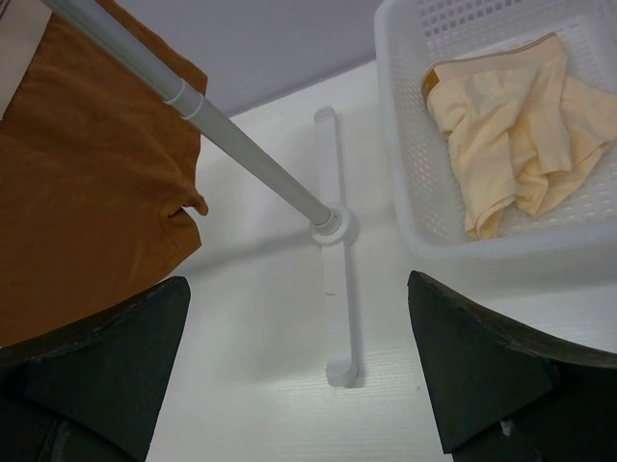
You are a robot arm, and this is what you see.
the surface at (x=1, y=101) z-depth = 10.9 inches
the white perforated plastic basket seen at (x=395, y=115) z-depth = 15.2 inches
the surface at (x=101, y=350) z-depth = 3.5 inches
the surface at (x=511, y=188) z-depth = 14.1 inches
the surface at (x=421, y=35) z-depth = 18.6 inches
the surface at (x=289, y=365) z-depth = 17.5 inches
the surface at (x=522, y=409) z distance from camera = 2.7 inches
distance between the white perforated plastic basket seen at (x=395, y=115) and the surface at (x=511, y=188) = 5.2 inches
